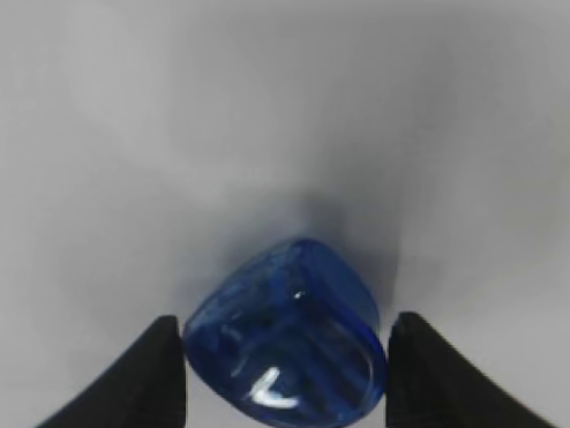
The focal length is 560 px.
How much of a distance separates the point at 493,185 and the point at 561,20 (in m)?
0.033

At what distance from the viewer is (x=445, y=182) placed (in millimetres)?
115

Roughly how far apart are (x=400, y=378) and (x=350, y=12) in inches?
2.67

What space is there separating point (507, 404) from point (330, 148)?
5.5 cm

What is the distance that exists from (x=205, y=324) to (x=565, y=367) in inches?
3.48

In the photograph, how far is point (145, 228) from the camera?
0.121 meters

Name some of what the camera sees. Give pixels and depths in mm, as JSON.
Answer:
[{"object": "blue sharpener", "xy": [286, 351], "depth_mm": 116}]

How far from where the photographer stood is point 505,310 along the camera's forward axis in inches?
5.13

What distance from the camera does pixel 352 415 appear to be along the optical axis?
12.2cm

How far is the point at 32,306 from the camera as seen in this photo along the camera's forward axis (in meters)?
0.132

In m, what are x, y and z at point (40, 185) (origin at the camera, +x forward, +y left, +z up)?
(0.117, 0.050, 0.006)

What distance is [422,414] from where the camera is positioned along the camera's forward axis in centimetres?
9.5

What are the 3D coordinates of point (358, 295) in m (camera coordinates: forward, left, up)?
(0.120, -0.016, -0.017)

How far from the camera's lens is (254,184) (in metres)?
0.116

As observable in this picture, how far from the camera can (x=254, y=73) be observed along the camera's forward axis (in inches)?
4.12

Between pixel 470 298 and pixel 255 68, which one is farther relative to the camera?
pixel 470 298

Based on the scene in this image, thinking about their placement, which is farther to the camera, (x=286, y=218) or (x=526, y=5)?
(x=286, y=218)

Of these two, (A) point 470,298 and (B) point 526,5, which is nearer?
(B) point 526,5
